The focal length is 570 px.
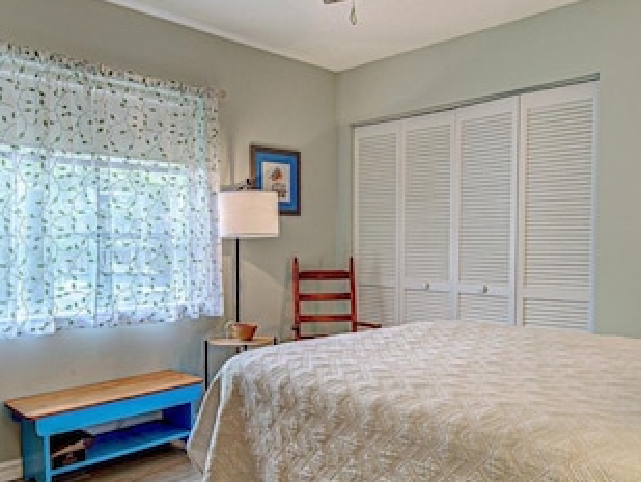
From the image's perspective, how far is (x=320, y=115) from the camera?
4.56 metres

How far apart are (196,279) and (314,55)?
1.91 meters

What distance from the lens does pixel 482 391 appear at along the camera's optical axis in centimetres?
161

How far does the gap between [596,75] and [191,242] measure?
8.29 ft

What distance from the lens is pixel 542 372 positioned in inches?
72.6

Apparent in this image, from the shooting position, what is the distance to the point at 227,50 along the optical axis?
12.8 ft

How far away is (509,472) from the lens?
1.26 metres

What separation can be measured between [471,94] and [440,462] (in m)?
2.93

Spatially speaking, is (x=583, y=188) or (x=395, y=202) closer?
(x=583, y=188)

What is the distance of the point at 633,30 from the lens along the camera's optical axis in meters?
3.12

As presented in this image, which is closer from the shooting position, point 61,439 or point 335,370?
point 335,370

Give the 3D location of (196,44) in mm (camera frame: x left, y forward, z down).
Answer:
(788, 3712, -1232)

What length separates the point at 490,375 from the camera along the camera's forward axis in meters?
1.82

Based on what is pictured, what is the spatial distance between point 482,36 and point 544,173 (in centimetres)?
98

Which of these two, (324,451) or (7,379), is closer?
(324,451)

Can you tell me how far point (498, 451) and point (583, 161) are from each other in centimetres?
254

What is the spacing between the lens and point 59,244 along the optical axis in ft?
9.85

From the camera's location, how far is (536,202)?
3590mm

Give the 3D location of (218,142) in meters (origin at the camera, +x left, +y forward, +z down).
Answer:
(0.66, 3.78, -0.63)

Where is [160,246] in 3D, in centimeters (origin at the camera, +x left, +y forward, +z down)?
(95, 342, 4)

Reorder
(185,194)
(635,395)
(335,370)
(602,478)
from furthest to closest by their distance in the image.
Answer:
(185,194)
(335,370)
(635,395)
(602,478)

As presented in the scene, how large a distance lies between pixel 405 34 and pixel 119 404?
2.87 m

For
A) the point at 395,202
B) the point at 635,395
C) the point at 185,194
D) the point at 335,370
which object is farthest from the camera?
the point at 395,202
